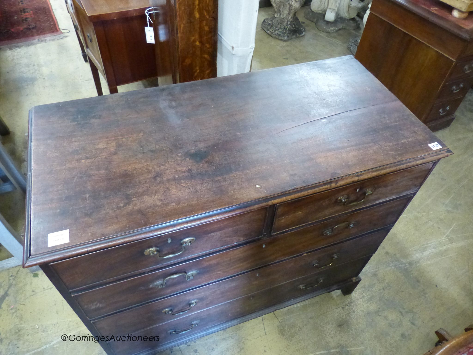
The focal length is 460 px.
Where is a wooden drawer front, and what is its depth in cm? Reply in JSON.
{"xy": [234, 259], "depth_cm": 127.0}
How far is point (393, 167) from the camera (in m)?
1.210
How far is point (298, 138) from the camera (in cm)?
126.1
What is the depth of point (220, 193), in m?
1.113
